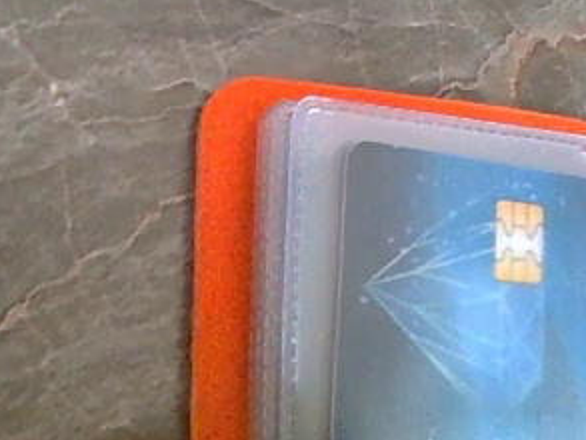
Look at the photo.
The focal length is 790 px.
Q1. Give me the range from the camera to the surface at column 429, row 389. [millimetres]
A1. 100 mm

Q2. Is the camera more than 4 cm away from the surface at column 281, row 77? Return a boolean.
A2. true

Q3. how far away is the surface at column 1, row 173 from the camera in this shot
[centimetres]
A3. 8.7 cm

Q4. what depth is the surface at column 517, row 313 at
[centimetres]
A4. 10.7 cm

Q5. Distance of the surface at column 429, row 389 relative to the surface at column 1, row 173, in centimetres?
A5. 5.8 cm

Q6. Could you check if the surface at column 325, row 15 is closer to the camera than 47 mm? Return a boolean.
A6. false

